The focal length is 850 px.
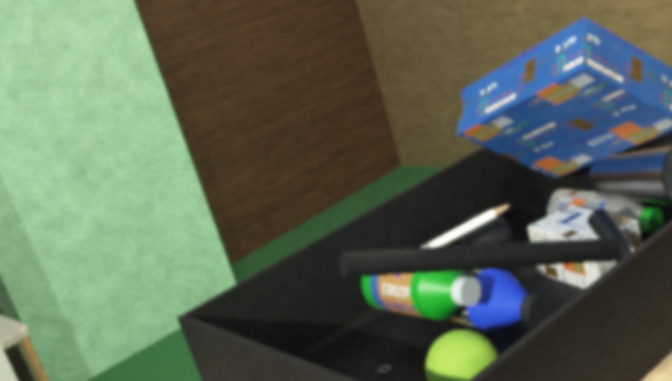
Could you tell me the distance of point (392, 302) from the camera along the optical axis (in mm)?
925

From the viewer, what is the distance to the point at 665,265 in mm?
786

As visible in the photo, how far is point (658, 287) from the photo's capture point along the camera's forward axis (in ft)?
2.564

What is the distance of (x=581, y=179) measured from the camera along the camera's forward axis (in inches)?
47.17

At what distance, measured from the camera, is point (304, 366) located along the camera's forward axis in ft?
2.436

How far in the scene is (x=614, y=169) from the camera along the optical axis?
3.311ft

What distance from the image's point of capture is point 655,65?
3.069 feet

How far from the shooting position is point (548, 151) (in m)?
1.047
